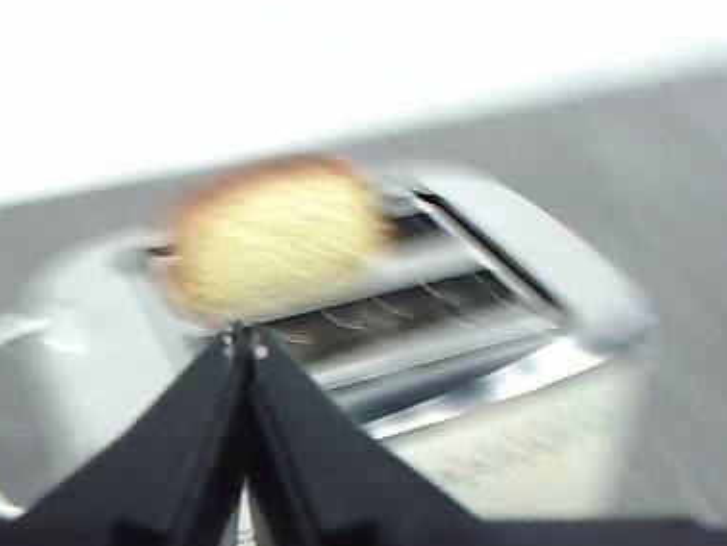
1. Please check if the bread @ (274, 233)'s width goes beyond 130 mm.
no
2. camera to the bread @ (274, 233) distance pls
Use mm.
approximately 382 mm
3. Please report the distance between the lens and the toaster @ (483, 348). Use mm.
approximately 348 mm
4. how long the bread @ (274, 233) in real life
Use mm.
approximately 100 mm
